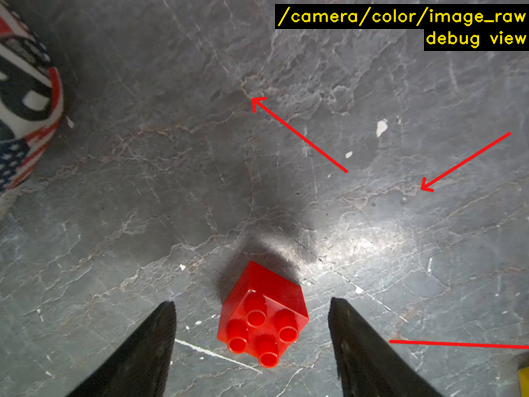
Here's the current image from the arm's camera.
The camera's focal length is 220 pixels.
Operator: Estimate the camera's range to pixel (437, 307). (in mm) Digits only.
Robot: 127
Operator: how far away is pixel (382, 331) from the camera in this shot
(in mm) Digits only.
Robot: 131
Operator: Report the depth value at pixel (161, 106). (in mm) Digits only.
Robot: 88
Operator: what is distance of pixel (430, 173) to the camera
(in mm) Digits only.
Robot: 103
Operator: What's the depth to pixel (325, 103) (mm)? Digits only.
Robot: 91
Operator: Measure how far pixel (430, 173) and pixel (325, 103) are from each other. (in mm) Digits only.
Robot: 57
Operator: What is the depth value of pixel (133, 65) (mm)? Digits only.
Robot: 83
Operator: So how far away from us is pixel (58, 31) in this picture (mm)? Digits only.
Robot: 78
